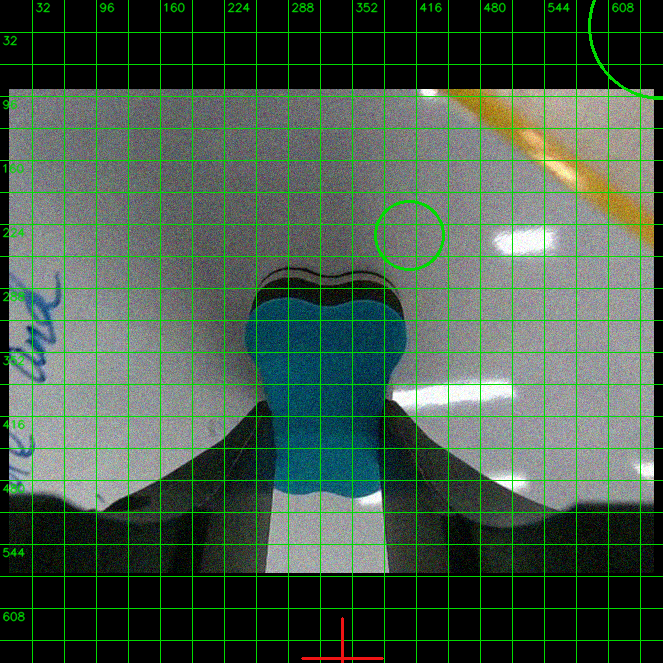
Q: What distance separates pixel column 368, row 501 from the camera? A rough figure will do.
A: By my estimate, pixel column 368, row 501 is 19 cm from the camera.
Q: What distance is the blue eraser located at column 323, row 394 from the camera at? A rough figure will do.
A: Relative to the camera, the blue eraser located at column 323, row 394 sits at a depth of 13 cm.
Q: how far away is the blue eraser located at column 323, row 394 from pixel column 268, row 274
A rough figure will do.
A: The distance of pixel column 268, row 274 from the blue eraser located at column 323, row 394 is about 4 cm.
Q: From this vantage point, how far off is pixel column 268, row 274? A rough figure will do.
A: From the lens, pixel column 268, row 274 is about 14 cm away.
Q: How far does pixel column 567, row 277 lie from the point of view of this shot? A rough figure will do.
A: In this image, the depth of pixel column 567, row 277 is roughly 13 cm.
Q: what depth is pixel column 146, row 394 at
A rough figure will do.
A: The depth at pixel column 146, row 394 is 16 cm.
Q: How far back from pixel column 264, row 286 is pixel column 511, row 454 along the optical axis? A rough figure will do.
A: Measured from the camera, pixel column 511, row 454 sits behind pixel column 264, row 286 by 4 cm.
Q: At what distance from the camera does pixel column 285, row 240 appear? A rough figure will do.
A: Pixel column 285, row 240 lies at roughly 13 cm from the camera.
